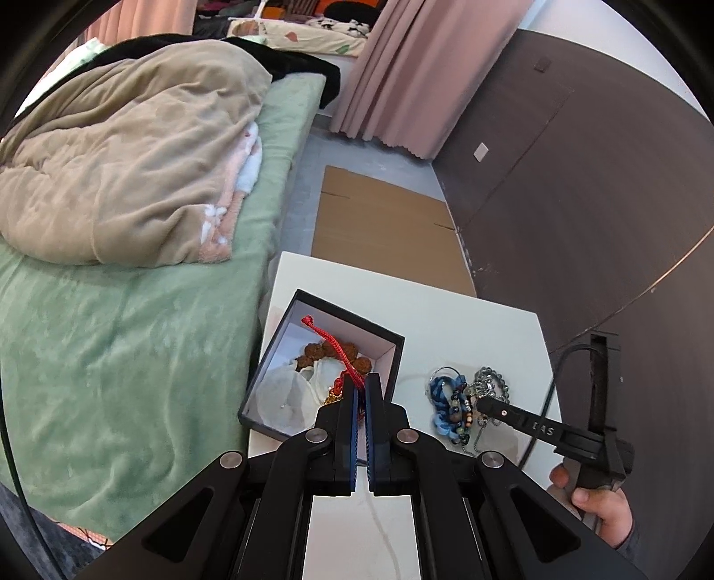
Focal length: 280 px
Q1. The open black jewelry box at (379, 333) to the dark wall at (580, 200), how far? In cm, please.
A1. ~84.9 cm

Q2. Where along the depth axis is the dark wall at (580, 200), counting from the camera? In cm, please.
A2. ~60.2 cm

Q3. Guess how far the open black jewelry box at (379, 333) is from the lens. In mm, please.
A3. ~240 mm

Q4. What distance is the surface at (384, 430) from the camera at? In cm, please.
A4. ~8.1 cm

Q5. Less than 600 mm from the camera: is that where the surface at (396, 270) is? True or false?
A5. False

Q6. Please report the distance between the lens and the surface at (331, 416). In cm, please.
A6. ~9.1 cm

